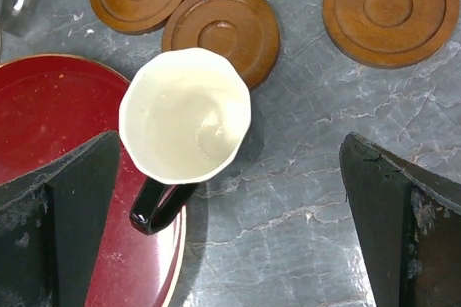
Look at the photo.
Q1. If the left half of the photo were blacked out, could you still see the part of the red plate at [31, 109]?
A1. No.

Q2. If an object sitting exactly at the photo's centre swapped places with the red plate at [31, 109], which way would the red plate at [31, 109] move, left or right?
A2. Right.

